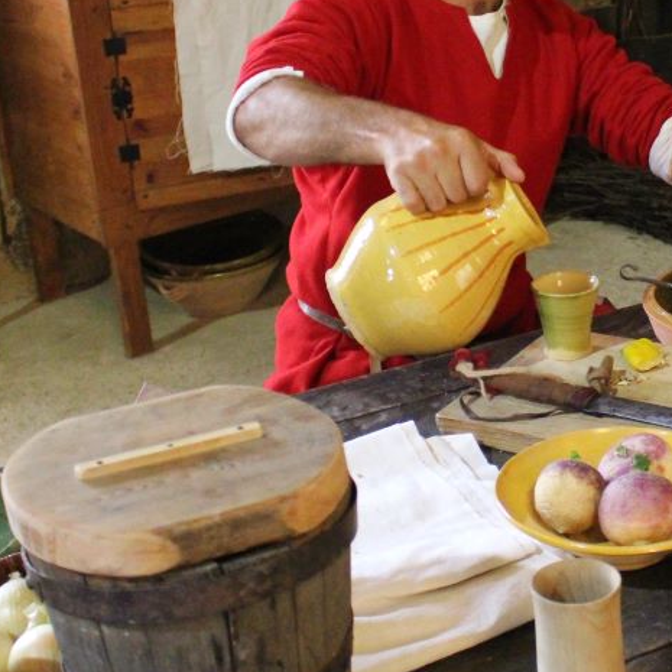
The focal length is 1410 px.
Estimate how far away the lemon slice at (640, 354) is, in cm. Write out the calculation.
Endpoints: (621, 355), (664, 355)
True size ≈ 5.2 cm
Apparent size = 664 − 621 = 43 px
Depth = focal length × true size ÷ apparent size = 1410 × 5.2 ÷ 43 = 170.5 cm
